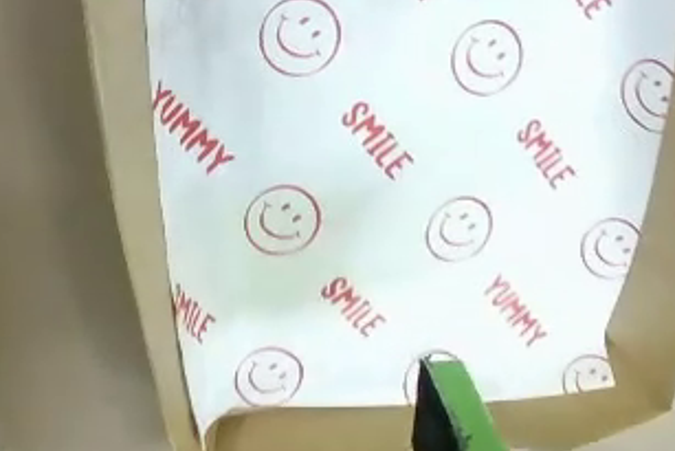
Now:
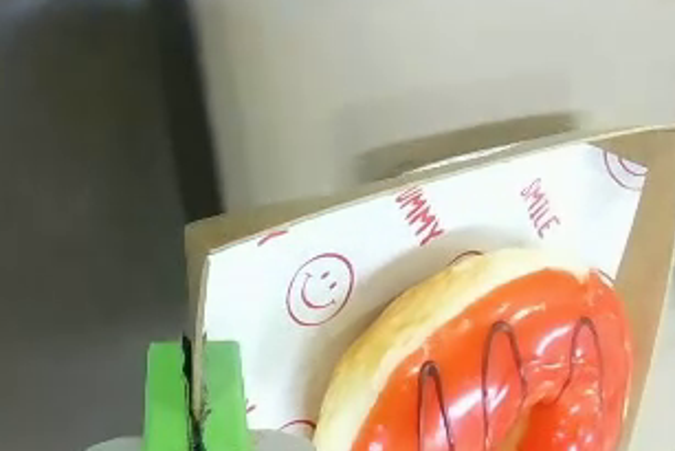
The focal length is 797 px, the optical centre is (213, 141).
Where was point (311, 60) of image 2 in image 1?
[120, 445]
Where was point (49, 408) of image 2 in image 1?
out of view
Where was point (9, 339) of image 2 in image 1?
out of view
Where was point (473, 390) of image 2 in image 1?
out of view
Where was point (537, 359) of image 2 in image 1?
out of view
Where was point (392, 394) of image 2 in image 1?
out of view
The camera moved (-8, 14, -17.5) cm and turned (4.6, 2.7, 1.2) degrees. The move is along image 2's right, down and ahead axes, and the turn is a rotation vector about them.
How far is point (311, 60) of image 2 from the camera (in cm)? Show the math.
Match in image 1: (120, 445)
Lens distortion: too large to triangulate
Depth ≈ 37.6 cm
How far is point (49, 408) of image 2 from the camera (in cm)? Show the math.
Match in image 1: out of view, so can't triangulate
Depth ≈ 39.8 cm
